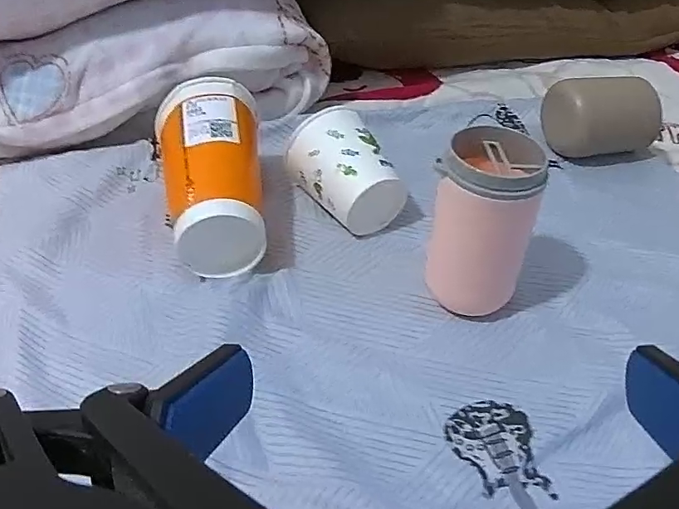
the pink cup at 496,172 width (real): 6.0 centimeters
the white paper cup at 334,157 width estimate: 6.1 centimeters
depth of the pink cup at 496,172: 35.8 centimeters
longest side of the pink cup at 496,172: 12.1 centimeters
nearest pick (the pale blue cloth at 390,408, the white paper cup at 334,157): the pale blue cloth
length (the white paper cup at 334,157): 10.0 centimeters
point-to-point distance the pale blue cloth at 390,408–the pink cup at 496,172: 14.9 centimeters
